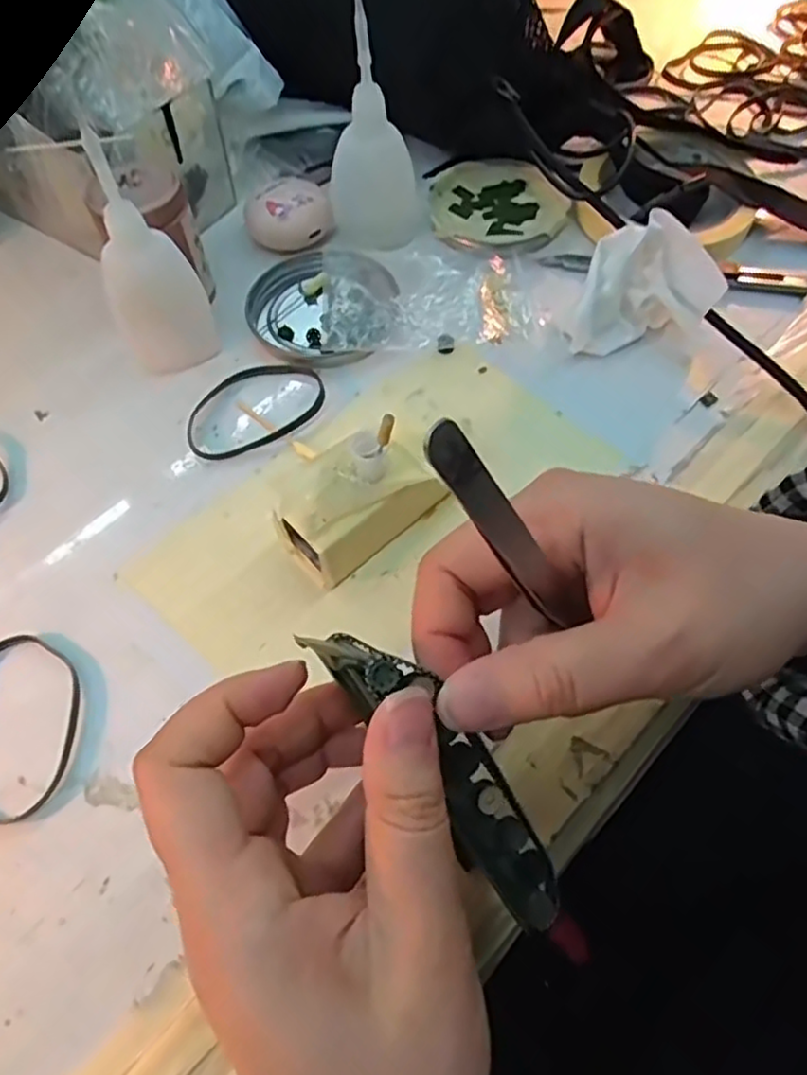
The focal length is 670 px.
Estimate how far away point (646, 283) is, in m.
0.307
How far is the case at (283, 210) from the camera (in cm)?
37.9
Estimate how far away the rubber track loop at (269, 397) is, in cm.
32.7
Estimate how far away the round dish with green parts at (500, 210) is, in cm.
39.3
